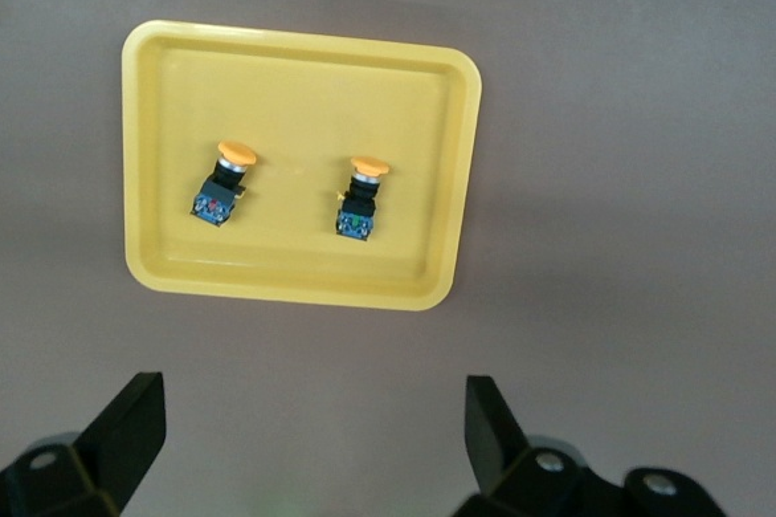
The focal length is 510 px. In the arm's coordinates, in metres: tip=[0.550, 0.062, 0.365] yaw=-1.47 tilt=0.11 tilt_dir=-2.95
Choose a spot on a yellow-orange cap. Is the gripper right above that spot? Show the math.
Yellow-orange cap: pixel (233, 151)
Where the gripper would land: (337, 179)
Gap right in the picture ≈ -0.099 m
Gap up in the picture ≈ 0.032 m
Picture right, in the arm's axes = (cos(yaw), sin(yaw)) = (cos(-1.47), sin(-1.47)) = (0.101, -0.995)
Picture up, in the arm's axes = (-sin(yaw), cos(yaw)) = (0.995, 0.101)
Move = gap right * picture right + gap up * picture up = -0.099 * (0.101, -0.995) + 0.032 * (0.995, 0.101) = (0.022, 0.102) m
Target = tip + move = (0.550, 0.062) + (0.022, 0.102) = (0.572, 0.164) m
Length of the move = sqrt(0.022^2 + 0.102^2) = 0.104 m
Lined up (within 0.02 m)? 0.104 >= 0.02, so no
